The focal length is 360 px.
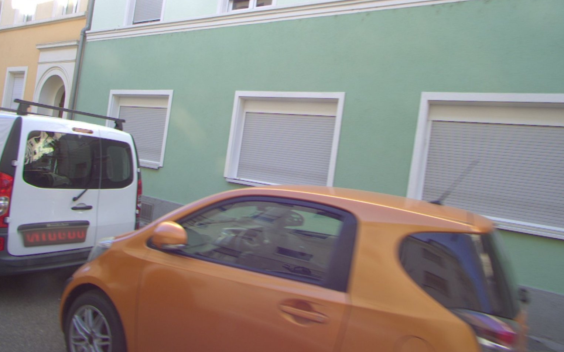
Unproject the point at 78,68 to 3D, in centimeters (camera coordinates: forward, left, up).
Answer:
(947, 542, 277)

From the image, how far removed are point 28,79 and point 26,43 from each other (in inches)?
46.7

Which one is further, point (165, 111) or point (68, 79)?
point (68, 79)

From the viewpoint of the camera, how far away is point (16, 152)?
324 centimetres

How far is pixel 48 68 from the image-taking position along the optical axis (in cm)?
1018

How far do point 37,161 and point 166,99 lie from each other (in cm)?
499

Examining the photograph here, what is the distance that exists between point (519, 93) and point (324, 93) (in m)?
2.66

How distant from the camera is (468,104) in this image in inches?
200

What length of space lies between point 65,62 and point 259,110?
6.52 m

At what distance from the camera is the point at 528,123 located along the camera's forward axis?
4828mm

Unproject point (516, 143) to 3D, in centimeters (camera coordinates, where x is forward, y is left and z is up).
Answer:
(488, -305, 41)

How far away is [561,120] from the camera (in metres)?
4.68

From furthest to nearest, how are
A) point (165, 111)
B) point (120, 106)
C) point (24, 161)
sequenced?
point (120, 106) → point (165, 111) → point (24, 161)

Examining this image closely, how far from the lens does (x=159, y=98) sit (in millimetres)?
8137

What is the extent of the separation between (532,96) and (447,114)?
996 mm

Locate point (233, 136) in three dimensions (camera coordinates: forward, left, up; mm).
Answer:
(6899, 926, 727)

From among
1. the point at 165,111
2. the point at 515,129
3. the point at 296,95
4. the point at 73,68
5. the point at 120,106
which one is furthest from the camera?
the point at 73,68

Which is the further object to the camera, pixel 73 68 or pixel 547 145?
pixel 73 68

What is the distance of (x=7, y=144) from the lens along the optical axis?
328 centimetres

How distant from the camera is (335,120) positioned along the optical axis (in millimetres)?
6114

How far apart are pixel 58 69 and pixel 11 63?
2.86 m

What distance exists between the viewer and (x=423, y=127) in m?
5.28
